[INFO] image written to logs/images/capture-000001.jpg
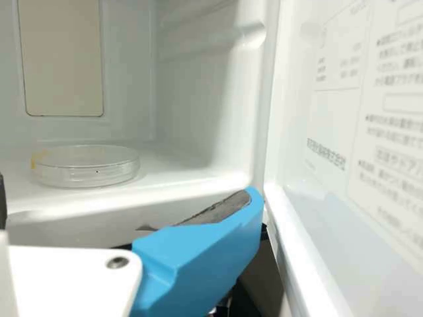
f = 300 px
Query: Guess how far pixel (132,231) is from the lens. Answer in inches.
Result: 9.0
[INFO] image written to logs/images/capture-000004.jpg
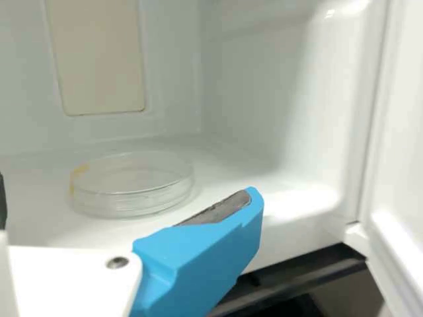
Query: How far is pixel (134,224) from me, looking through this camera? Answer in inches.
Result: 7.8
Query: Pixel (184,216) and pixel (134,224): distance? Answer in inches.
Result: 1.3
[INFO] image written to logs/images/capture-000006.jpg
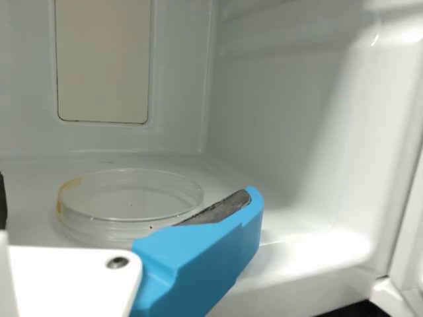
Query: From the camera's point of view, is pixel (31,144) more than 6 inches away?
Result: yes
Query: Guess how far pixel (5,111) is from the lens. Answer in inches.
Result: 11.5
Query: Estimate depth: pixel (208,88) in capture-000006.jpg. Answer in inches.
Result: 14.3
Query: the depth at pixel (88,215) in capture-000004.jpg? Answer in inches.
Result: 8.4
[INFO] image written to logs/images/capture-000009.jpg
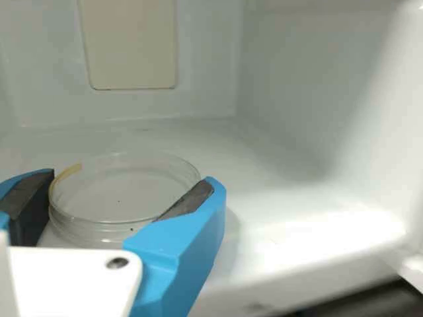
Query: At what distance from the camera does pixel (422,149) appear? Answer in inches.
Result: 6.3
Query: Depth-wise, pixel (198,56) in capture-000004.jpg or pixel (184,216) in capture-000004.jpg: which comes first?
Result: pixel (184,216) in capture-000004.jpg
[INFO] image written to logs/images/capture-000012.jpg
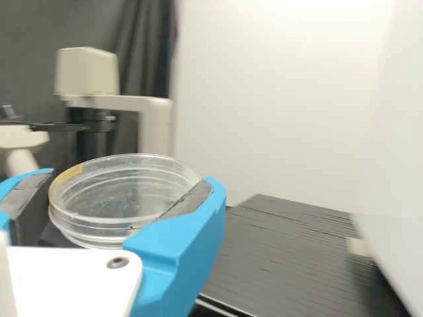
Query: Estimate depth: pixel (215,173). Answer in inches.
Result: 47.7
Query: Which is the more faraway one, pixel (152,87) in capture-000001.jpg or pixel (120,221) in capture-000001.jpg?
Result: pixel (152,87) in capture-000001.jpg
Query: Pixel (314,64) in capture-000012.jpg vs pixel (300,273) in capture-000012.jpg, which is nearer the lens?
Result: pixel (300,273) in capture-000012.jpg
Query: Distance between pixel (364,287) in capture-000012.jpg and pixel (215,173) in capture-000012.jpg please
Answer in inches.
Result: 32.8
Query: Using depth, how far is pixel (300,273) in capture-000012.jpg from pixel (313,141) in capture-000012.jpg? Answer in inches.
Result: 26.4
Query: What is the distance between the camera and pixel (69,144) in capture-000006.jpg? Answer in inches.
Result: 12.6
